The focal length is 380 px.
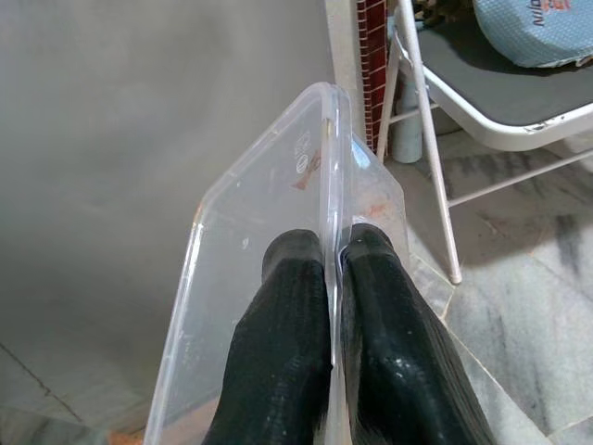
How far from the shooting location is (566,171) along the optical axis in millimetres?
927

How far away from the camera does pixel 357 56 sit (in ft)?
2.663

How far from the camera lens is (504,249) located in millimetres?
856

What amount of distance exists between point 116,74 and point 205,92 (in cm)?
5.8

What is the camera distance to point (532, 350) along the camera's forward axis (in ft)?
2.406

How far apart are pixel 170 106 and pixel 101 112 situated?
4.4cm

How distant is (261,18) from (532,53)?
0.515 meters

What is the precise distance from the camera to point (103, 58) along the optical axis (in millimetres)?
223

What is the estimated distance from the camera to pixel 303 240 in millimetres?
87

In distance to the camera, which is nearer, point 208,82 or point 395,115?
point 208,82

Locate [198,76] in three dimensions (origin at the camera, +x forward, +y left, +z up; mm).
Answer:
(255, 66, 99)

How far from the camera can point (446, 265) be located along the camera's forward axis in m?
0.862

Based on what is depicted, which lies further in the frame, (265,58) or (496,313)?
(496,313)

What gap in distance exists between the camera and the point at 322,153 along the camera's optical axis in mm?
113

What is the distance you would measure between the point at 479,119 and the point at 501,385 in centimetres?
50.6

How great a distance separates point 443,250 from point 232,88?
748 millimetres

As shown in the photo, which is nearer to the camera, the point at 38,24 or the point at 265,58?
the point at 38,24

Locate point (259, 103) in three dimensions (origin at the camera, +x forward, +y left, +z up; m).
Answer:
(0.290, 0.027, 0.092)

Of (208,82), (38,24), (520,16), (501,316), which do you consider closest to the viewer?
(38,24)

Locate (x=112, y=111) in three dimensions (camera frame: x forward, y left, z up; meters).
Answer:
(0.245, 0.120, 0.072)

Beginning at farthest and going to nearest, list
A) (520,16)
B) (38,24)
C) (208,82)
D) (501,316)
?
(501,316) > (520,16) > (208,82) > (38,24)

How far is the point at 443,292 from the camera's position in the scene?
83.0cm

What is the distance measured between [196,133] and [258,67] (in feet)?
0.222
